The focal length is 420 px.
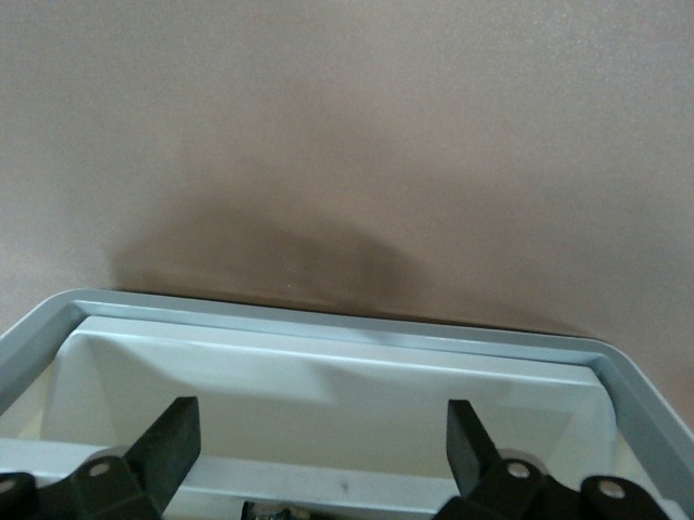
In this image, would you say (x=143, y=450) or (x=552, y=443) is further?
(x=552, y=443)

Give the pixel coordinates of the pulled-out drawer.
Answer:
(347,330)

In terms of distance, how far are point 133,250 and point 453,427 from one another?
16.7 centimetres

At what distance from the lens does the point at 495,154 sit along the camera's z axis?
0.562ft

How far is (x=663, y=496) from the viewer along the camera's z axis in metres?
0.157

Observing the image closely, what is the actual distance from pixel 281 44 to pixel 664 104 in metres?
0.145

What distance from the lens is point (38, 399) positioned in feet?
0.589

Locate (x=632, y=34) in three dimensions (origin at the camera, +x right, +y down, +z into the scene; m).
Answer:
(0.099, -0.081, 0.146)

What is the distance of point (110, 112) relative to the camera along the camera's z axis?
17.3 centimetres

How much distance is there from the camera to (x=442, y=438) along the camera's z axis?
0.668 feet

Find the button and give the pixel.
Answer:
[277, 509]

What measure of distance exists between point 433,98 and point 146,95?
0.114 meters

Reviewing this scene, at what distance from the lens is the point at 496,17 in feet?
0.485

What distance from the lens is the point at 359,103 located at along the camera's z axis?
0.540ft

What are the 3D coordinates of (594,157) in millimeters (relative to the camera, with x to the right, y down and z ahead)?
(98, -43, 168)

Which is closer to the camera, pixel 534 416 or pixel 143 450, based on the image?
pixel 143 450

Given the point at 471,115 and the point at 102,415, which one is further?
the point at 102,415

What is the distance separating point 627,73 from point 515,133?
0.042 metres

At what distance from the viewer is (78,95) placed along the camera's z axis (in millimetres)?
170
